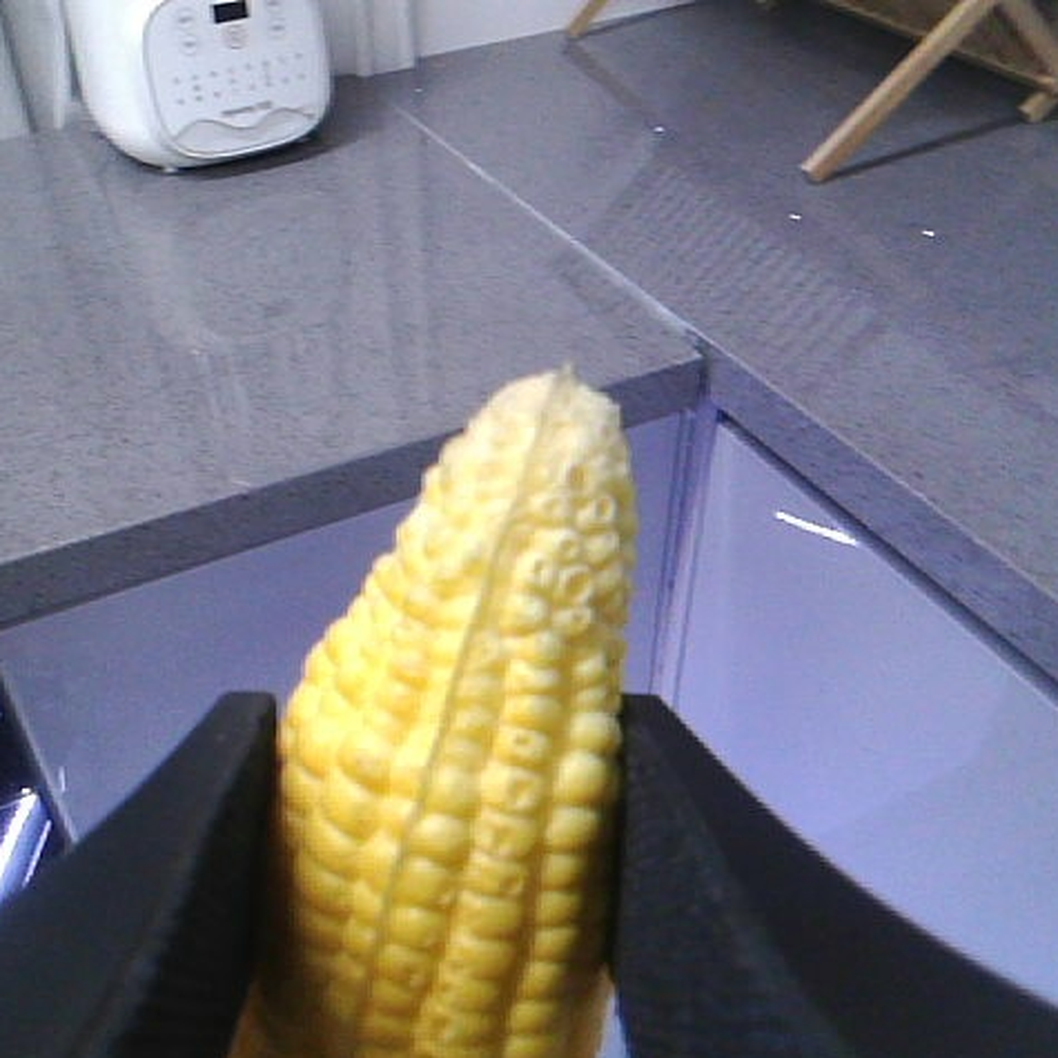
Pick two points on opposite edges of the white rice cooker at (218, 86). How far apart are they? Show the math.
Real size: about 21.9 cm
Edges: (79, 86), (332, 86)
Apparent size = 332 - 79 = 253 px
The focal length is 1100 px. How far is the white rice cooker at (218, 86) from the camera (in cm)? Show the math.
Distance = focal length * real size / apparent size = 1100 * 21.9 / 253 = 95.2 cm
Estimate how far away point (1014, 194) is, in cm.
84.7
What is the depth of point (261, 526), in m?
0.62
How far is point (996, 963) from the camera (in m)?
0.57
